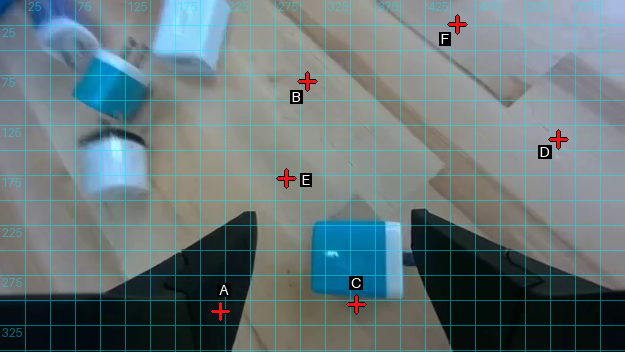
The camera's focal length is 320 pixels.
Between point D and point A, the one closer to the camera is point A.
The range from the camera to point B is 0.194m.
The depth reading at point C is 0.162m.
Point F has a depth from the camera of 0.181m.
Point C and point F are 0.165m apart.
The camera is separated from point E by 0.185m.
